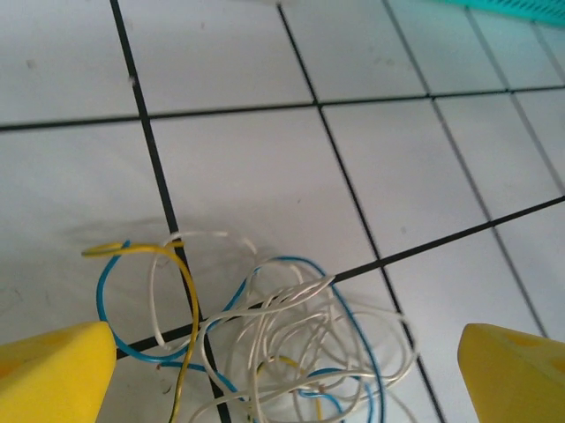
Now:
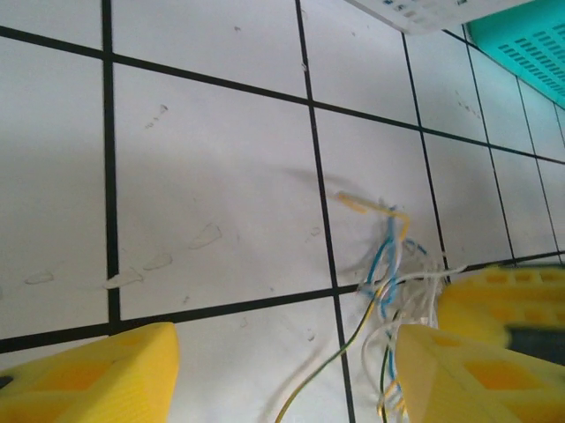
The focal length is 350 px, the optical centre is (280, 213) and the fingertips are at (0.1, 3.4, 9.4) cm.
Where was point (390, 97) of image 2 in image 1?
[265, 78]
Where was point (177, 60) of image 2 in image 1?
out of view
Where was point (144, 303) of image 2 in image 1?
out of view
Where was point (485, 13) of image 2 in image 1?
out of view
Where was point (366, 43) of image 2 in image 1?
[224, 29]
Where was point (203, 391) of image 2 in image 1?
out of view
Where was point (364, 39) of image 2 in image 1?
[220, 26]
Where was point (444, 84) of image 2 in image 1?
[349, 43]
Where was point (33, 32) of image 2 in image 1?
out of view
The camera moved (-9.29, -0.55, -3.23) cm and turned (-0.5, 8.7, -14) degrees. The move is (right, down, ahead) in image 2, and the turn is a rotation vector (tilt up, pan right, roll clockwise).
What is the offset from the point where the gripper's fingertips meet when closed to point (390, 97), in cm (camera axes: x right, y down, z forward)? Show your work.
Same point in image 1: (265, 78)
Lens distortion: small
Corrected for the turn = (265, 78) rotated by (0.5, -8.7, 14) degrees = (246, 67)
Parallax in x = 246 - 390 = -144 px
Pixels from centre = 246 - 280 = -34 px
Depth = (focal length * move right - pixels from centre * move ahead) / parallax = (350 * (-9.29) - (-34) * (-3.23)) / (-144) = (-3251.5 - 109.82) / (-144) = -3361.32 / (-144) = 23.3 cm
Right of the camera = (x - centre x) * depth / focal length = (390 - 280) * 23.3 / 350 = 7.3 cm
Down from the camera = (y - centre y) * depth / focal length = (97 - 213) * 23.3 / 350 = -7.7 cm
From the fingertips = (right, down, depth) - fingertips = (7.3, -7.7, 23.3) - (0.1, 3.4, 9.4) = (7.2, -11.1, 13.9) cm
If I closed now, would that point be between the fingertips? no
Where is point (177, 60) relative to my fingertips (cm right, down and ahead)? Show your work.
Same point in image 1: out of view, so can't triangulate
Estimated depth ≈ 14.8 cm
Right of the camera = (x - centre x) * depth / focal length = (177 - 280) * 14.8 / 350 = -4.4 cm
Down from the camera = (y - centre y) * depth / focal length = (60 - 213) * 14.8 / 350 = -6.5 cm
From the fingertips = (right, down, depth) - fingertips = (-4.4, -6.5, 14.8) - (0.1, 3.4, 9.4) = (-4.5, -9.9, 5.4) cm
If I closed now, would that point be between the fingertips? no
